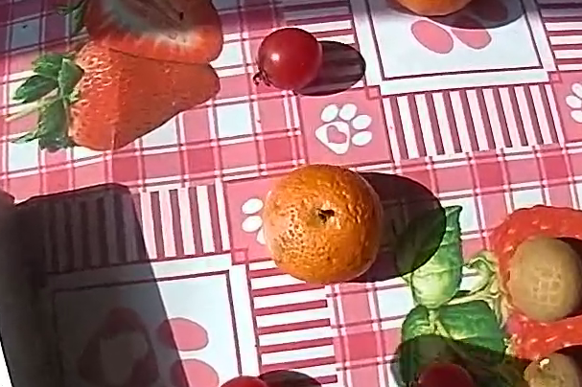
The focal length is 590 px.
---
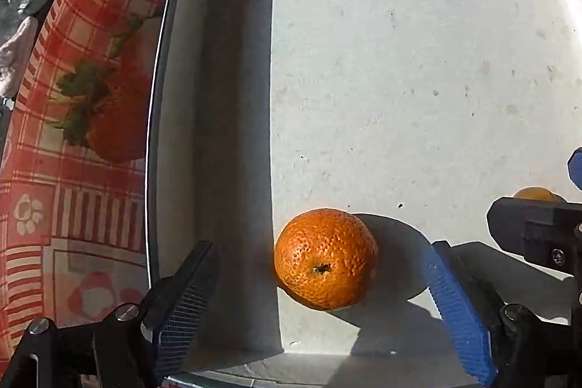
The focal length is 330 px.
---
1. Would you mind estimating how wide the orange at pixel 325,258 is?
3.5 cm
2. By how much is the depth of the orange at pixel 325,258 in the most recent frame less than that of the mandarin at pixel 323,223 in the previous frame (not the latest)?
6.6 cm
